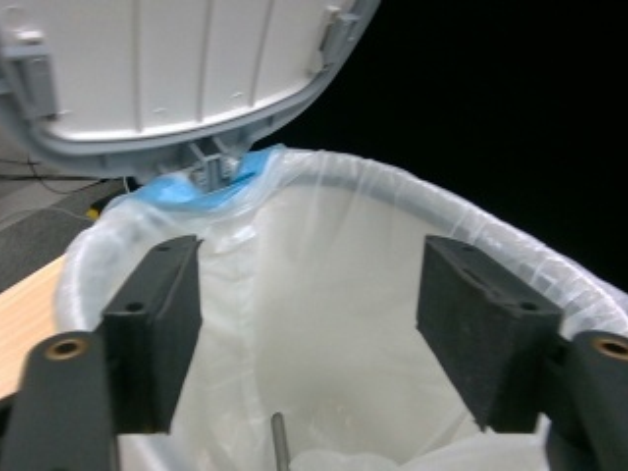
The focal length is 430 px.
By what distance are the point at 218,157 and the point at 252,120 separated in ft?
0.098

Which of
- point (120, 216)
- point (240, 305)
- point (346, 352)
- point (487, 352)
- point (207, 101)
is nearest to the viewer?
point (487, 352)

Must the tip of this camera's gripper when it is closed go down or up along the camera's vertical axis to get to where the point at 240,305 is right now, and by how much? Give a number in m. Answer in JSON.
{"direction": "down", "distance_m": 0.037}

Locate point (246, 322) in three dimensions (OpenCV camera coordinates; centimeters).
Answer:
(-4.5, 5.7, 27.6)

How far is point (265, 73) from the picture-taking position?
230 millimetres

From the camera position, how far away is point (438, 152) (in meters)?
0.638

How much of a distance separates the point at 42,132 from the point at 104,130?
0.097 feet

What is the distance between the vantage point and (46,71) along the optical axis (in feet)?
0.459

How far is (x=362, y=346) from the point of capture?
0.297 m

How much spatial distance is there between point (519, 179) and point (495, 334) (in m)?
0.599

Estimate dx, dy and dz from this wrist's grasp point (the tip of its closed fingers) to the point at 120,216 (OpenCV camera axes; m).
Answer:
(-0.089, -0.016, 0.076)

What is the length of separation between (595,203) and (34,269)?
1526 millimetres

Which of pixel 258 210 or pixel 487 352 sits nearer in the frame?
pixel 487 352

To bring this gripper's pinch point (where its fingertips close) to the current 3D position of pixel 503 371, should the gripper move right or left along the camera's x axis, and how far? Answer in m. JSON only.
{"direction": "right", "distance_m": 0.033}

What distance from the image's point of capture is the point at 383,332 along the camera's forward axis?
0.287m

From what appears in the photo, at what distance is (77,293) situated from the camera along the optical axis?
0.152 meters

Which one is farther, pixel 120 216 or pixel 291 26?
pixel 291 26

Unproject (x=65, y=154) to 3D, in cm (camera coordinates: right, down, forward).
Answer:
(-10.6, -3.5, 17.3)

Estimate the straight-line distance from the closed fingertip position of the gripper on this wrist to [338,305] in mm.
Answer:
181

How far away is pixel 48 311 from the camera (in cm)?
43.3

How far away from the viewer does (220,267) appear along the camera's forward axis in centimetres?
24.4

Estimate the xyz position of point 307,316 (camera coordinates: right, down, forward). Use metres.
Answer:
(-0.005, 0.056, 0.293)

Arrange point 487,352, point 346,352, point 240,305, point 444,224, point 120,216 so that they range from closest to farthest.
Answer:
point 487,352, point 120,216, point 444,224, point 240,305, point 346,352

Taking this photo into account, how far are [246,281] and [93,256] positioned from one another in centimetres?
10.5

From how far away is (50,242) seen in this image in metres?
1.459

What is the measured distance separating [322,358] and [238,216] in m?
0.130

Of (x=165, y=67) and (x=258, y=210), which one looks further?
(x=258, y=210)
